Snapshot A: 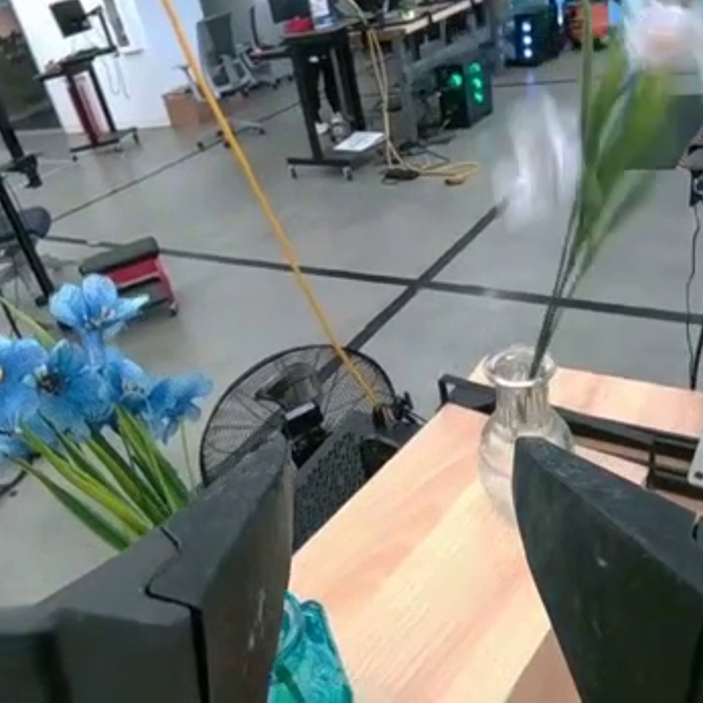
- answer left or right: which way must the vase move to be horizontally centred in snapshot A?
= left
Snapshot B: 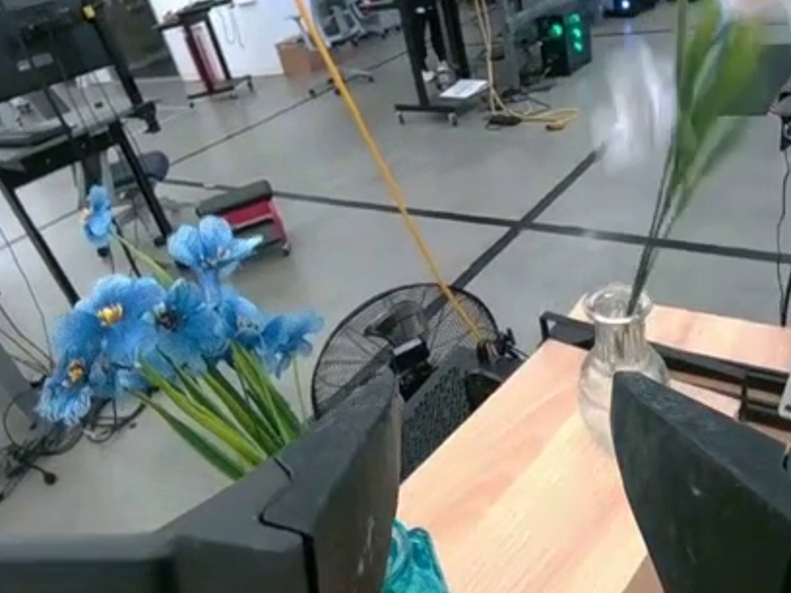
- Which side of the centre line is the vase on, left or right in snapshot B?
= right
